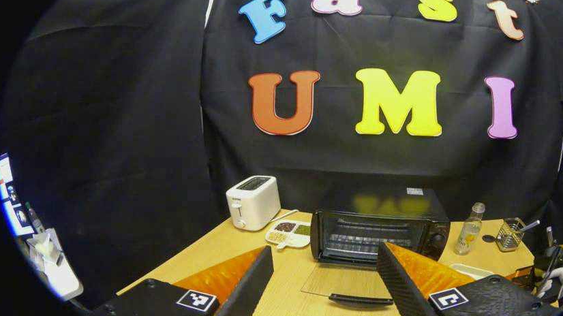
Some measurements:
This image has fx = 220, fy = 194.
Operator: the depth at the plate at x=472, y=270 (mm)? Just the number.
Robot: 322
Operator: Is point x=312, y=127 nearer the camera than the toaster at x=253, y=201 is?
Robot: no
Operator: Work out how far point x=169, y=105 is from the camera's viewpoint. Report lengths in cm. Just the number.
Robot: 81.5
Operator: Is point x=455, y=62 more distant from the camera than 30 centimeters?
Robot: yes
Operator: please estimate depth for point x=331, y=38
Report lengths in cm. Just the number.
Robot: 74.7
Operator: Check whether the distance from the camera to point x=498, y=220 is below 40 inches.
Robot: yes
